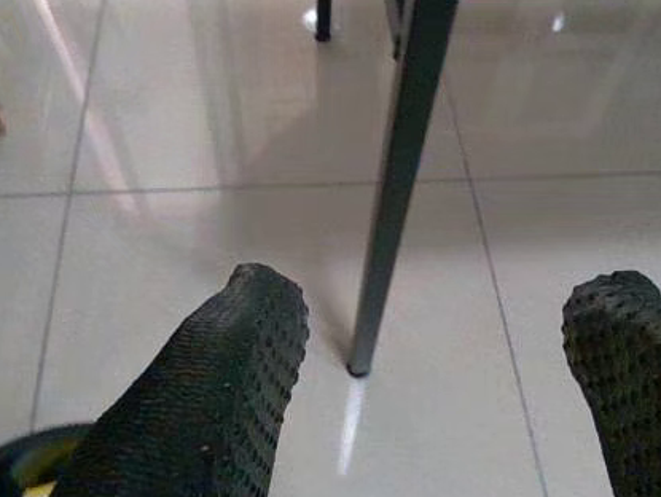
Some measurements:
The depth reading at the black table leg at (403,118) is 41.8 centimeters.
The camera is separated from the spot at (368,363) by 74.4 centimeters.
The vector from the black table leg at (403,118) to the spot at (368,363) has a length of 39.3 centimeters.
